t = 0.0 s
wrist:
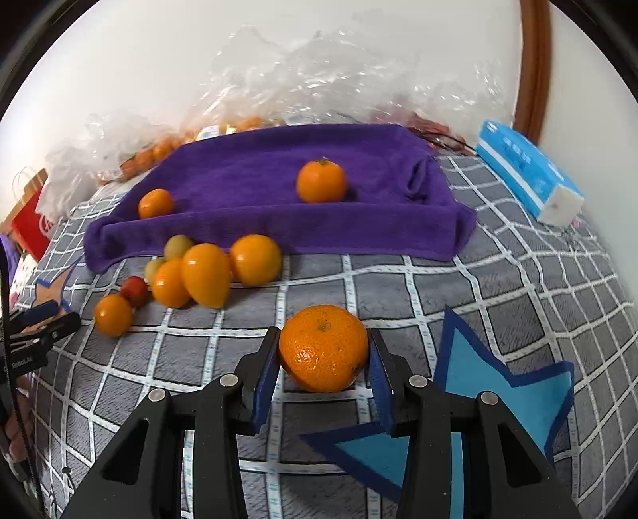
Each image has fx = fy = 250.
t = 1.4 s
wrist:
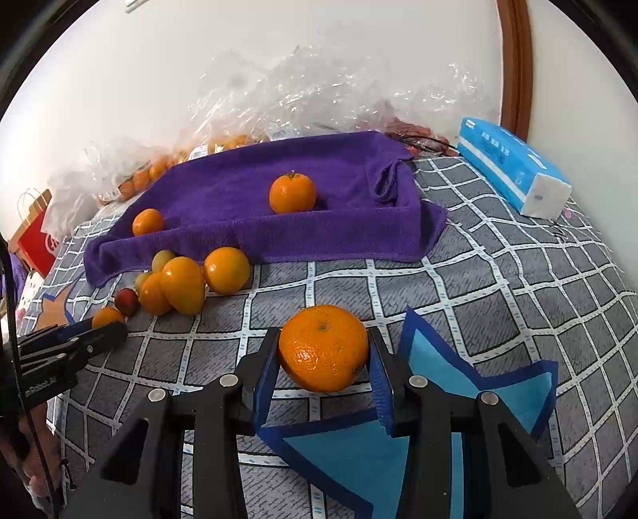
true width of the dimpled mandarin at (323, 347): 3.9 cm
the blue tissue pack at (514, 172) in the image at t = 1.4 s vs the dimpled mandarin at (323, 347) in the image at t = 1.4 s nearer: the dimpled mandarin
